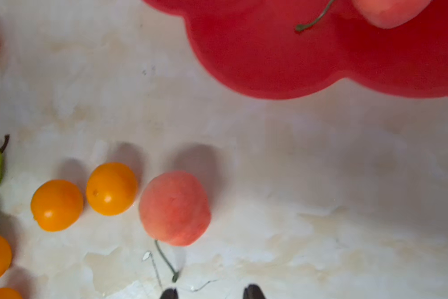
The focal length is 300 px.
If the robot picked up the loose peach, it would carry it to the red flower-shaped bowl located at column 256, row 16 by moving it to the right in the frame.
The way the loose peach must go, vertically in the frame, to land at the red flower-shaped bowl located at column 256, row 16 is up.
